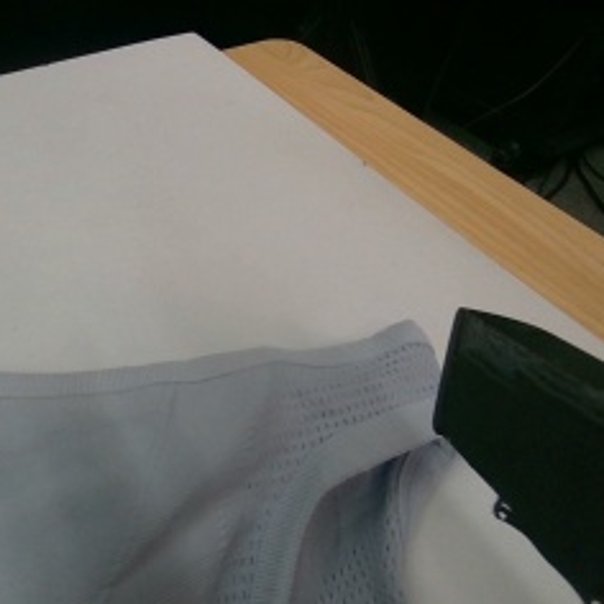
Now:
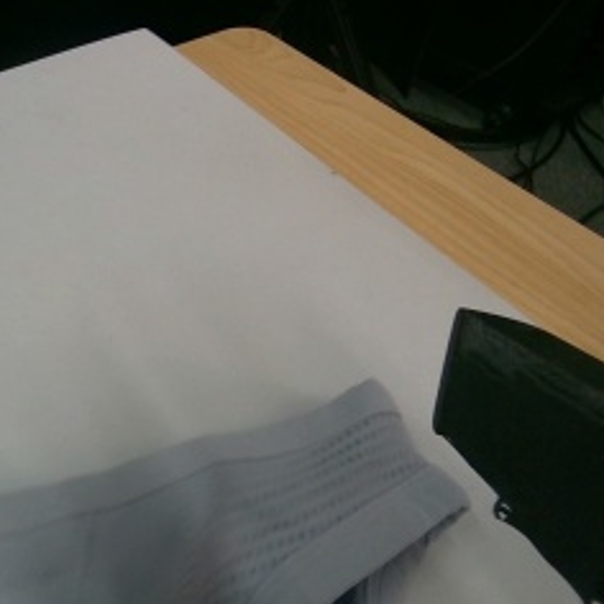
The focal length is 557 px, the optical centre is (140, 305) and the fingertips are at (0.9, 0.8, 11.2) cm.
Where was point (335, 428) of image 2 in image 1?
[375, 352]
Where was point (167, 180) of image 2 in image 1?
[217, 161]
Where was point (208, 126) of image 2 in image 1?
[253, 119]
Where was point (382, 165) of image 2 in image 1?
[406, 163]
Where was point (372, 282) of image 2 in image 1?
[399, 255]
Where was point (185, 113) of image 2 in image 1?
[232, 107]
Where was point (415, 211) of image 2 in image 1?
[436, 203]
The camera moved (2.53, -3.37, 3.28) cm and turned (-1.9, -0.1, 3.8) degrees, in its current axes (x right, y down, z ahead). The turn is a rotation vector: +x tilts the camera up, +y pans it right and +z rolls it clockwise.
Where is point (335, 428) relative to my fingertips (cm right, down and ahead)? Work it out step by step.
In image 1: (375, 352)
Lens distortion: small
With the camera's turn undone = (375, 352) rotated by (1.9, 0.1, -3.8) degrees = (378, 318)
Shift in y = 318 - 428 = -110 px
Pixels from centre = 318 - 305 = 13 px
Depth = (focal length × move down - pixels from centre × move ahead) / shift = (557 × (-3.37) - 13 × 3.28) / (-110) = (-1877.09 - 42.64) / (-110) = -1919.73 / (-110) = 17.5 cm
Right of the camera = (x - centre x) × depth / focal length = (335 - 140) × 17.5 / 557 = 6.1 cm
Down from the camera = (y - centre y) × depth / focal length = (428 - 305) × 17.5 / 557 = 3.9 cm
From the fingertips = (right, down, depth) - fingertips = (6.1, 3.9, 17.5) - (0.9, 0.8, 11.2) = (5.2, 3.1, 6.3) cm
Would the fingertips close on that exact spot? no
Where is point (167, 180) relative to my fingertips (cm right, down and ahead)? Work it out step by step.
In image 1: (217, 161)
Lens distortion: small
With the camera's turn undone = (217, 161) rotated by (1.9, 0.1, -3.8) degrees = (208, 136)
Shift in y = 136 - 180 = -44 px
Pixels from centre = 136 - 305 = -169 px
Depth = (focal length × move down - pixels from centre × move ahead) / shift = (557 × (-3.37) - (-169) × 3.28) / (-44) = (-1877.09 - (-554.32)) / (-44) = -1322.77 / (-44) = 30.1 cm
Right of the camera = (x - centre x) × depth / focal length = (167 - 140) × 30.1 / 557 = 1.5 cm
Down from the camera = (y - centre y) × depth / focal length = (180 - 305) × 30.1 / 557 = -6.8 cm
From the fingertips = (right, down, depth) - fingertips = (1.5, -6.8, 30.1) - (0.9, 0.8, 11.2) = (0.6, -7.6, 18.9) cm
Would the fingertips close on that exact spot? no
